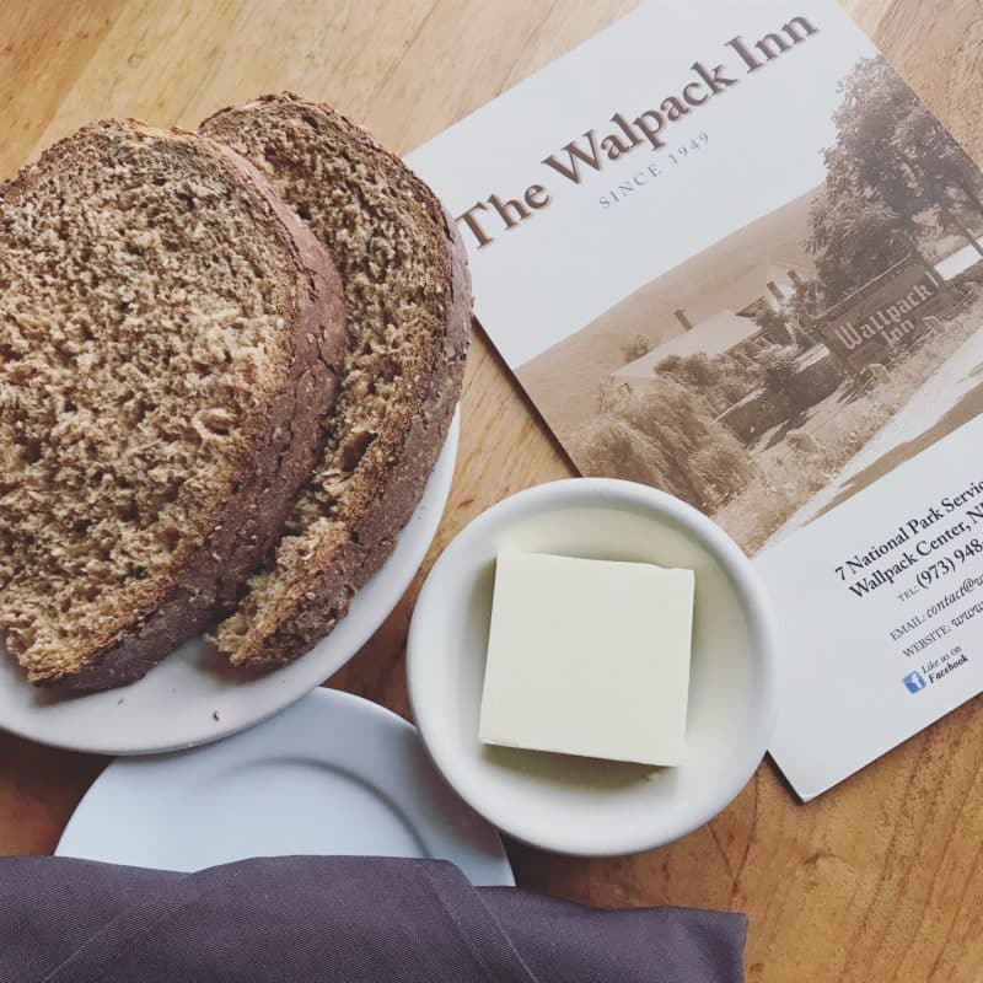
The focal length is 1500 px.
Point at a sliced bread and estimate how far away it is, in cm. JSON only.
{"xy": [379, 365], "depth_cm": 40.6}
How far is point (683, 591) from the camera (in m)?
0.41
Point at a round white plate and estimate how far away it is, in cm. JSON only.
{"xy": [285, 796], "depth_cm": 43.5}
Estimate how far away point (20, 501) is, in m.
0.41
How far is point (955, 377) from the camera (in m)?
0.45
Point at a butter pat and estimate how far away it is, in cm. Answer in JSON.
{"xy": [587, 657], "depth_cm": 41.9}
